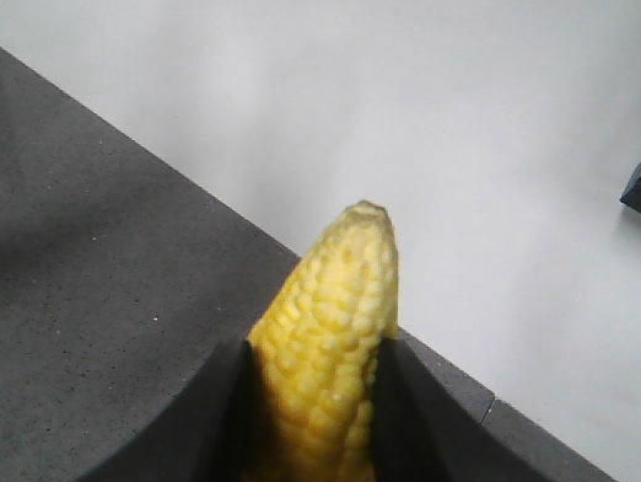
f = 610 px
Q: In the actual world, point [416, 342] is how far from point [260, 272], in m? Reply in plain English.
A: The real-world distance between point [416, 342] and point [260, 272] is approximately 0.194 metres.
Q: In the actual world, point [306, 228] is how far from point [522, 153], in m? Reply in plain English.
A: The real-world distance between point [306, 228] and point [522, 153] is approximately 0.272 metres.
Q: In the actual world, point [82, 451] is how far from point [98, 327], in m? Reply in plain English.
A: The real-world distance between point [82, 451] and point [98, 327] is approximately 0.127 metres.
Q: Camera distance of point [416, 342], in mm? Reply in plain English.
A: From where the picture was taken, point [416, 342] is about 688 millimetres away.
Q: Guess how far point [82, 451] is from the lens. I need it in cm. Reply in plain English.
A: Point [82, 451] has a depth from the camera of 52.1 centimetres.
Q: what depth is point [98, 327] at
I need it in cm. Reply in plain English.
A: Point [98, 327] has a depth from the camera of 60.7 centimetres.
